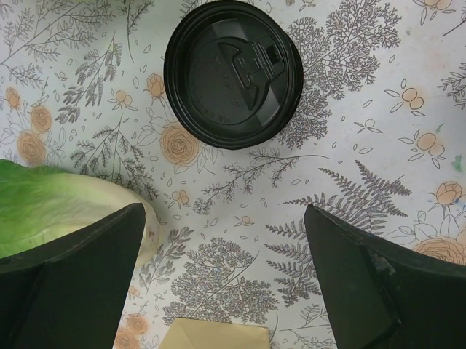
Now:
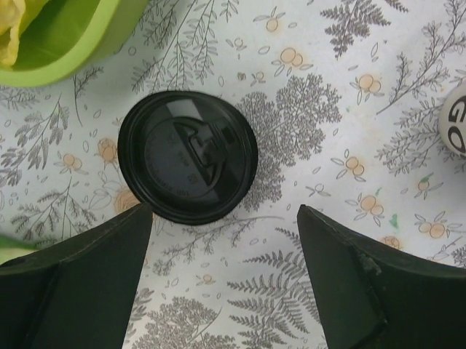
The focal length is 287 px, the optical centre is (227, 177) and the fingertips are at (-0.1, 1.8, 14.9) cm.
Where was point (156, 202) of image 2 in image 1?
[199, 129]
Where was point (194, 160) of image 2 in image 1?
[236, 82]
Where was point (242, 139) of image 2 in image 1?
[287, 60]
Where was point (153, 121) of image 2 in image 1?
[197, 45]
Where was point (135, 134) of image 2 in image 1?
[180, 58]
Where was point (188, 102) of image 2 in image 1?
[234, 22]
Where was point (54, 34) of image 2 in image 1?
out of view
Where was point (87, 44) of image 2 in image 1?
out of view
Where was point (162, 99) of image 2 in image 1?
[209, 15]
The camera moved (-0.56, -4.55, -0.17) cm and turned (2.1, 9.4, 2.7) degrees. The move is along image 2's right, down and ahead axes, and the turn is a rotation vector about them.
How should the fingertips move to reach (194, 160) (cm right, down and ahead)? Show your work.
In image 1: (236, 82)
Lens distortion: small
Without the rotation = (236, 82) rotated by (-2.1, -9.4, -2.7) degrees = (185, 94)
Disparity in y = 94 - 160 = -66 px
Pixels from centre = 94 - 177 = -83 px
Depth = (focal length × move down - pixels from centre × move ahead) / disparity = (287 × (-4.55) - (-83) × (-0.17)) / (-66) = (-1305.85 - 14.11) / (-66) = -1319.96 / (-66) = 20.0 cm
Right of the camera = (x - centre x) × depth / focal length = (194 - 227) × 20.0 / 287 = -2.3 cm
Down from the camera = (y - centre y) × depth / focal length = (160 - 177) × 20.0 / 287 = -1.2 cm
Offset = (right, down, depth) - fingertips = (-2.3, -1.2, 20.0) - (-0.1, 1.8, 14.9) = (-2.2, -3.0, 5.1) cm
Would closing now pinch that exact spot? no
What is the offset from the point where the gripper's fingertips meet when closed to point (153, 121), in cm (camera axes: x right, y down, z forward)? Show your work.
In image 1: (197, 45)
Lens distortion: small
Without the rotation = (197, 45) rotated by (-2.1, -9.4, -2.7) degrees = (143, 56)
Disparity in y = 56 - 121 = -65 px
Pixels from centre = 56 - 177 = -121 px
Depth = (focal length × move down - pixels from centre × move ahead) / disparity = (287 × (-4.55) - (-121) × (-0.17)) / (-65) = (-1305.85 - 20.57) / (-65) = -1326.42 / (-65) = 20.4 cm
Right of the camera = (x - centre x) × depth / focal length = (153 - 227) × 20.4 / 287 = -5.3 cm
Down from the camera = (y - centre y) × depth / focal length = (121 - 177) × 20.4 / 287 = -4.0 cm
Offset = (right, down, depth) - fingertips = (-5.3, -4.0, 20.4) - (-0.1, 1.8, 14.9) = (-5.2, -5.8, 5.5) cm
Would closing now pinch that exact spot? no
